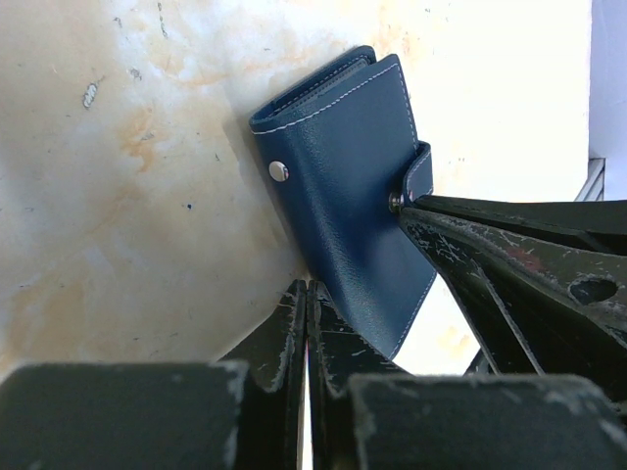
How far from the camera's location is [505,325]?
143 mm

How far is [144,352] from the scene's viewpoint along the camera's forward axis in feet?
0.368

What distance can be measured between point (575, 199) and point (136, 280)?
0.501 meters

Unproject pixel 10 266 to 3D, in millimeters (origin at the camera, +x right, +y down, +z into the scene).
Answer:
(-64, 7, 87)

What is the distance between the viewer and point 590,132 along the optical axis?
56.9 cm

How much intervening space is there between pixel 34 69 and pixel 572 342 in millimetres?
149

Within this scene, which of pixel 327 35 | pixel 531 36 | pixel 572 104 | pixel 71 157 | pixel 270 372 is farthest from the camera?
pixel 572 104

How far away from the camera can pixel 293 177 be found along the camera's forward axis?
0.426ft

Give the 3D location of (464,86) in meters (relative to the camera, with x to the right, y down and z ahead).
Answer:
(0.085, -0.084, 0.240)

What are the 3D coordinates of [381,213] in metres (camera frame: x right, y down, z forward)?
(0.026, -0.008, 0.161)

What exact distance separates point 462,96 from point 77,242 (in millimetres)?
213

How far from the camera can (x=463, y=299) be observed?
6.00 inches

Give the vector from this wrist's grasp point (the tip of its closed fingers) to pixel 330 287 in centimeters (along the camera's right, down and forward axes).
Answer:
(0.9, -0.1, 0.1)

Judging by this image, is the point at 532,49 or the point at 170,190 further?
the point at 532,49

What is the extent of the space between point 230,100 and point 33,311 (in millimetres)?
75

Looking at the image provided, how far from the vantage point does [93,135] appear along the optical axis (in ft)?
0.318

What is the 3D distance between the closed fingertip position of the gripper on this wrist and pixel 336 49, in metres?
0.089

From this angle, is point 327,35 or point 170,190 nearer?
point 170,190

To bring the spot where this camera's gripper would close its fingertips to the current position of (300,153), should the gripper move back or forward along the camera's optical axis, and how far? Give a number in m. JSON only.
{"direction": "back", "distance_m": 0.023}

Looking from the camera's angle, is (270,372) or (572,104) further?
(572,104)

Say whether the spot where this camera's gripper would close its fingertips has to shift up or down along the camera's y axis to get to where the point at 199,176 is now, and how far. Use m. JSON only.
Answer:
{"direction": "up", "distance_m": 0.036}

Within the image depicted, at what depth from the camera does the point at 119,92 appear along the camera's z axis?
0.329ft

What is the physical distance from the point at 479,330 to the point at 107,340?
0.119 m

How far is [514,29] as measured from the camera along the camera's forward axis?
287 mm

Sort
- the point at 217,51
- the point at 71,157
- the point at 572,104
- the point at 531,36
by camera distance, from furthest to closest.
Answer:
1. the point at 572,104
2. the point at 531,36
3. the point at 217,51
4. the point at 71,157

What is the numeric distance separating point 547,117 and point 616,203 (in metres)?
0.294

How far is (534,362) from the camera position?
0.124 m
